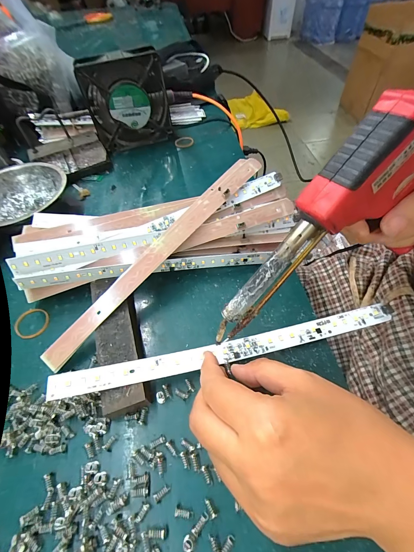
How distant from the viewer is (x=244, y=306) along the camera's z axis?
181 millimetres

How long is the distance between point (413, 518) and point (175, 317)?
196 millimetres

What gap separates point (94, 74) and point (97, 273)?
31.9 cm

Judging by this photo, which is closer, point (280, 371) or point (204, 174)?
point (280, 371)

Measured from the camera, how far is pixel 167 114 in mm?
448

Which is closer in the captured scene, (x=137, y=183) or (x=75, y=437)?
(x=75, y=437)

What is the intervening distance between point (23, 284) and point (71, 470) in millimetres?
160

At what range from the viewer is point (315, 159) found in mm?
1635

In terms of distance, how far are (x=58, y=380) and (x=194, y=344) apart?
0.108 metres

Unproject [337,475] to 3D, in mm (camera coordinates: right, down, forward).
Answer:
(63, 96, 126)

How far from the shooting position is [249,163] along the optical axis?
0.289 meters

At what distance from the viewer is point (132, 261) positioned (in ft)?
0.871

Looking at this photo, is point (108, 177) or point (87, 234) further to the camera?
point (108, 177)

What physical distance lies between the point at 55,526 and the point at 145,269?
0.608 feet

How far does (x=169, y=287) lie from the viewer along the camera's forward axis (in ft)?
0.893

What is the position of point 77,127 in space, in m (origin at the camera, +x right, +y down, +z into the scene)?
(-0.226, -0.261, 0.459)

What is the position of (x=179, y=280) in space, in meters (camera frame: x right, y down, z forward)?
(-0.029, 0.005, 0.277)

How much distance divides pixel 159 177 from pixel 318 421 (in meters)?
0.364

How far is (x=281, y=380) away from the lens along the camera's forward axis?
169 mm

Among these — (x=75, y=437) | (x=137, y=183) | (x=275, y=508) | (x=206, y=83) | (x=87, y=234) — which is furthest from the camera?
(x=206, y=83)

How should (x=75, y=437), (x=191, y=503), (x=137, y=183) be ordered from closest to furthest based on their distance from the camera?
(x=191, y=503)
(x=75, y=437)
(x=137, y=183)

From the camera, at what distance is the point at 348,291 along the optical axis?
1.158 feet

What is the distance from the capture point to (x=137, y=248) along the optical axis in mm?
263
